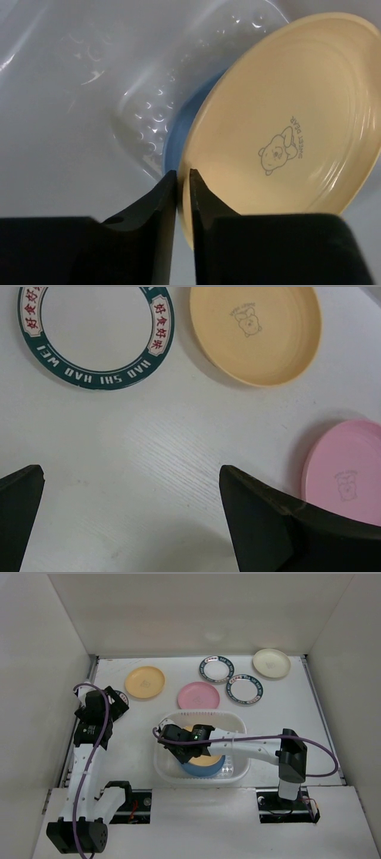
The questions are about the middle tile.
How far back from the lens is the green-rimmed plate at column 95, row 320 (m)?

0.354

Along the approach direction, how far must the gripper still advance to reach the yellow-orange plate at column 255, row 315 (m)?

0.309

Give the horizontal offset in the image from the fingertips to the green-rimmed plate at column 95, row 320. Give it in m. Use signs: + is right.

-0.054

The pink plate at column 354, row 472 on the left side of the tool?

no

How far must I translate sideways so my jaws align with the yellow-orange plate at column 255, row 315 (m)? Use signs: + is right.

+0.156

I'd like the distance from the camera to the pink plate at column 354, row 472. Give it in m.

0.439

